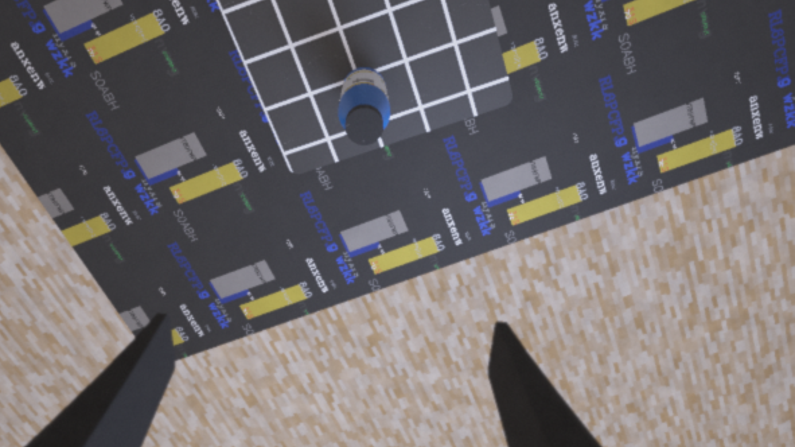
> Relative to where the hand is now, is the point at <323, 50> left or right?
left
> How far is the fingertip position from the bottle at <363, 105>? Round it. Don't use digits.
twenty-seven centimetres
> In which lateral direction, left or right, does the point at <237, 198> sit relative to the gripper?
left
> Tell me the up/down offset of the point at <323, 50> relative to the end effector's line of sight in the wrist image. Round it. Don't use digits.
up: one centimetre
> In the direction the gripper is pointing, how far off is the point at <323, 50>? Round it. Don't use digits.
forty centimetres
